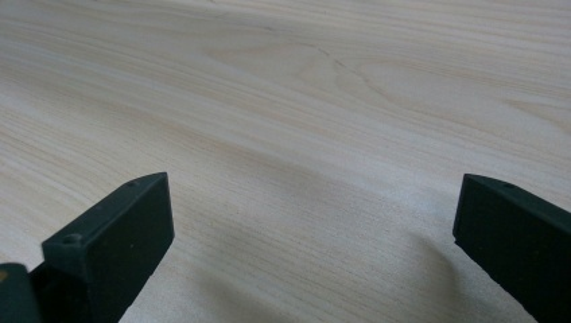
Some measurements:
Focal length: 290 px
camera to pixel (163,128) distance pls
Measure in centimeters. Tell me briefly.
About 22.0 centimetres.
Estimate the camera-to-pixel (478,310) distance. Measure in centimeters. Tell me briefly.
12.1 centimetres or so.
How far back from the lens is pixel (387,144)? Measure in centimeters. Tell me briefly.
Looks like 18.8 centimetres.
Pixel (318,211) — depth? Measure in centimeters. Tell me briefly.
Approximately 17.0 centimetres.
